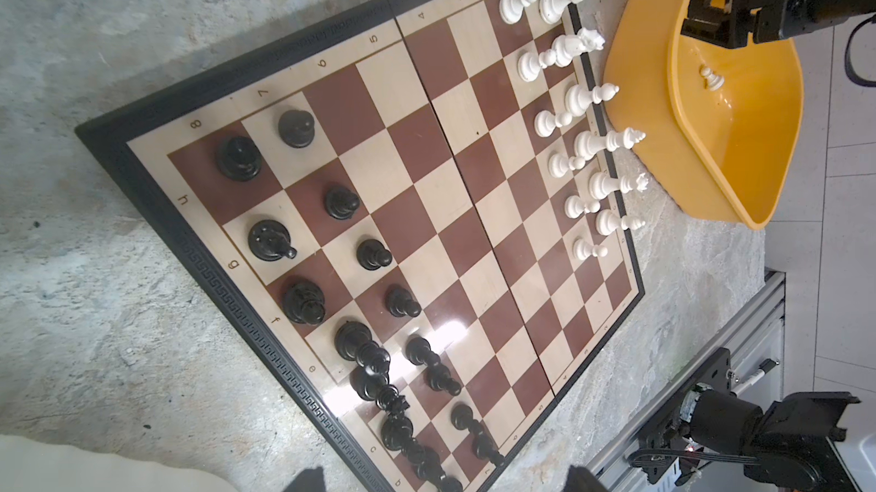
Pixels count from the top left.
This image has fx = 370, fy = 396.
Swinging the camera left or right would put the white plastic rook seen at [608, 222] farther from the centre of view. Which is it?

left

If air were blown at the white plastic rook from the photo's middle outward, which way would the white plastic rook be pushed, right or left?

right

